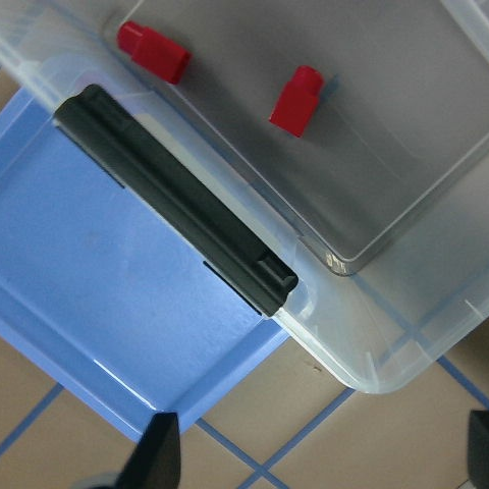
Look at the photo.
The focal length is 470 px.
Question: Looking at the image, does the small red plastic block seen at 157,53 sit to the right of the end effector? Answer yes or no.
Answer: no

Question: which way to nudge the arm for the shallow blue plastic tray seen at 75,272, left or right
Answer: left

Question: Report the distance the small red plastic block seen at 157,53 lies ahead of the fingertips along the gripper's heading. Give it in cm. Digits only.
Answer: 25.3

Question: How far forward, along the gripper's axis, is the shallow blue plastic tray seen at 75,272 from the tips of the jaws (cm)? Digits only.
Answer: 32.0

